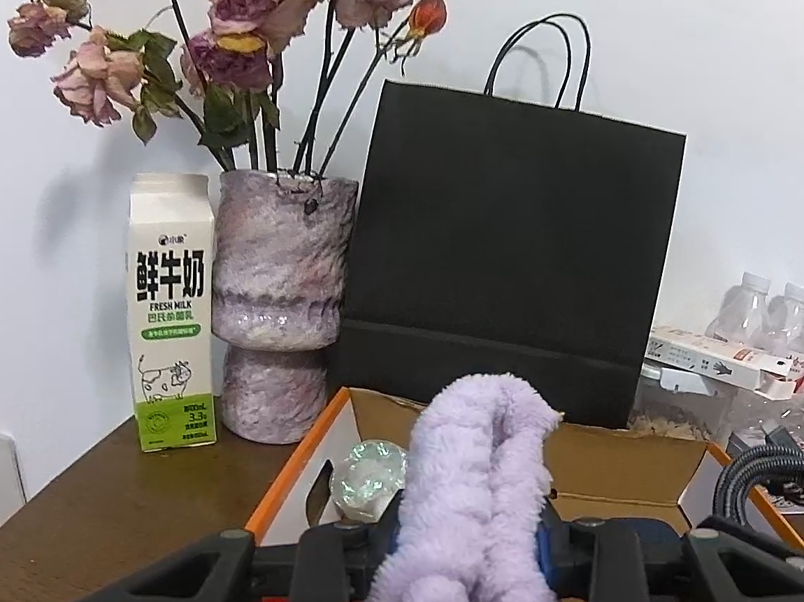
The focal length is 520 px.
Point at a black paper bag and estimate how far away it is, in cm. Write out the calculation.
Position in the image: (513, 232)
Edges: (354, 230), (658, 284)
Size in the image = sqrt((658 - 354)^2 + (284 - 230)^2) = 309 px
Actual size ≈ 24.9 cm
Depth = focal length * actual size / size in the image = 520 * 24.9 / 309 = 41.9 cm
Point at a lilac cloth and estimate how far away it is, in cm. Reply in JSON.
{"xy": [463, 579], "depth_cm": 9.7}
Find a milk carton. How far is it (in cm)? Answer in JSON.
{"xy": [171, 214], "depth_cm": 35.0}
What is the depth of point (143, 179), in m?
0.35
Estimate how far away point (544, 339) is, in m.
0.42
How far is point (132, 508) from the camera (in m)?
0.32
